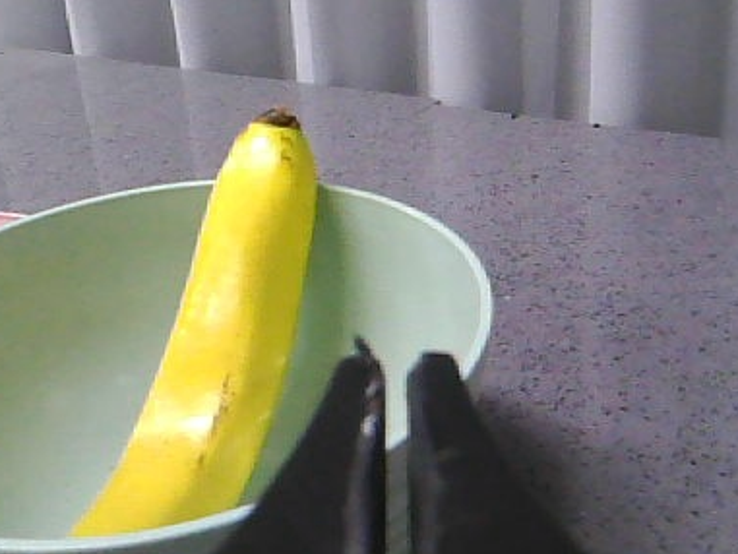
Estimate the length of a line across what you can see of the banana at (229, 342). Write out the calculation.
Physical size ≈ 3.9 cm
Edge pixels: (176, 321), (286, 366)
Size in the image = √((286 - 176)² + (366 - 321)²) = 119 px
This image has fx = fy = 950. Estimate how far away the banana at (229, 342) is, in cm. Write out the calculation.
Distance = focal length · physical size / size in the image = 950 · 3.9 / 119 = 31.1 cm
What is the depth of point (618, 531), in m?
0.321
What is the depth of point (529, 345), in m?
0.429
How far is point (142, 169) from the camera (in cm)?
66.6
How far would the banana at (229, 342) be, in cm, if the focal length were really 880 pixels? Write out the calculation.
Distance = focal length · physical size / size in the image = 880 · 3.9 / 119 = 28.8 cm
